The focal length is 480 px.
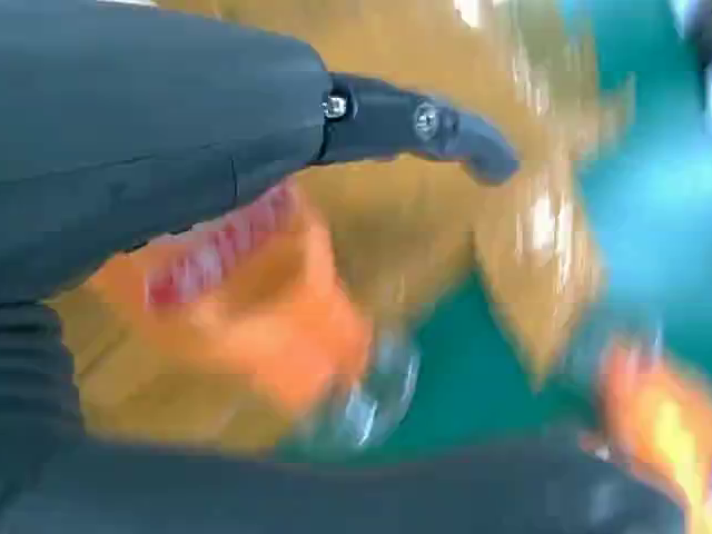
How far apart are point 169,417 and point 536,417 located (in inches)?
8.80

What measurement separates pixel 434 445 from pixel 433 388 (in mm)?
31

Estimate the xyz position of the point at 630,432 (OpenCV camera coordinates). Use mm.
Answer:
(168, 101, 280)

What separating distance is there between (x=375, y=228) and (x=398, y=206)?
0.067ft

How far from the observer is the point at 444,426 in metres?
0.268

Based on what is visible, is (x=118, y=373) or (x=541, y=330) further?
(x=541, y=330)

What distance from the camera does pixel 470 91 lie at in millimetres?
293

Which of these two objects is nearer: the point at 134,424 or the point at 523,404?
the point at 134,424

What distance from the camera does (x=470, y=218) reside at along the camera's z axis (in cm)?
28.7

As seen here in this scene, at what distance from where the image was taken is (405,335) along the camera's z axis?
26.0cm

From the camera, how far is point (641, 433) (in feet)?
0.913

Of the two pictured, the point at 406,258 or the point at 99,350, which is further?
the point at 406,258

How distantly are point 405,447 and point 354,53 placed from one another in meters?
0.211

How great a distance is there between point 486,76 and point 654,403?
233 millimetres

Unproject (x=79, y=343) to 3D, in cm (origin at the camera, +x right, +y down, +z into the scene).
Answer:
(-10.1, 2.8, 17.9)

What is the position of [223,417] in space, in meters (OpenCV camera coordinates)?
(-0.056, 0.064, 0.203)

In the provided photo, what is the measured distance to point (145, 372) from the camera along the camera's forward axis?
0.623ft

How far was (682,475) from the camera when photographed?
276mm

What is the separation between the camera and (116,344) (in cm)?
18.5

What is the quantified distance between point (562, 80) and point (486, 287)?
0.581ft

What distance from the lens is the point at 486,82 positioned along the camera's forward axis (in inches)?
11.90
